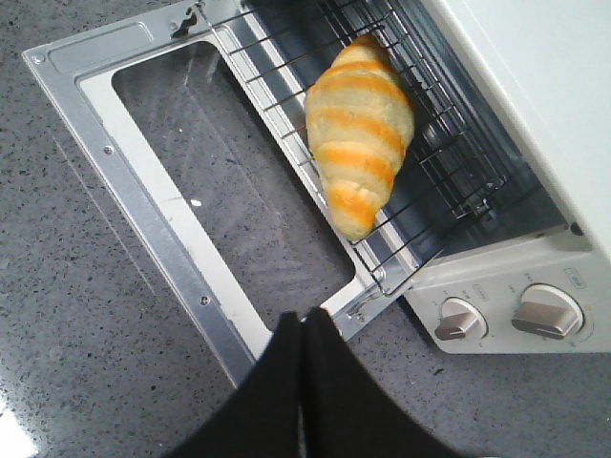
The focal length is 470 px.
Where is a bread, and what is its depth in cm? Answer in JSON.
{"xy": [359, 114], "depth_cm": 31.0}
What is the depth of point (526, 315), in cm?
28.0
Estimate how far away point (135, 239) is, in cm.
34.1
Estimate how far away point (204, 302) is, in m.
0.319
